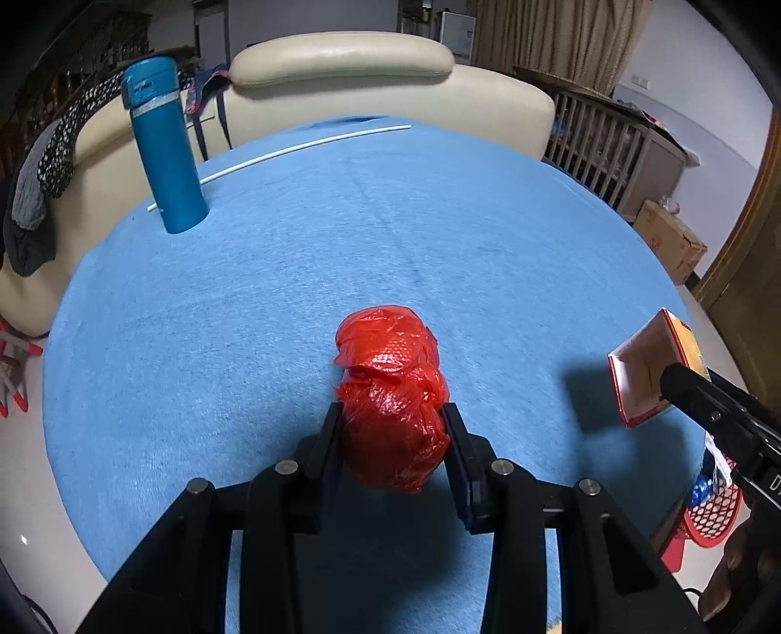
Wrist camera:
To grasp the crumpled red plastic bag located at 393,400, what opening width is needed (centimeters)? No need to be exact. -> Approximately 4cm
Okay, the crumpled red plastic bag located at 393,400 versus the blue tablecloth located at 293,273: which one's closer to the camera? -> The crumpled red plastic bag
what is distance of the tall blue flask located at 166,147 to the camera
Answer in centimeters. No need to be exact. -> Approximately 21cm
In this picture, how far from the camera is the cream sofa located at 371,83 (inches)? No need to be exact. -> Approximately 20in
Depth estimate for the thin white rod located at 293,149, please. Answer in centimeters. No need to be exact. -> Approximately 45cm
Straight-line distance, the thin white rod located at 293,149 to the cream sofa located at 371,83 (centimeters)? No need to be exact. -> Approximately 29cm
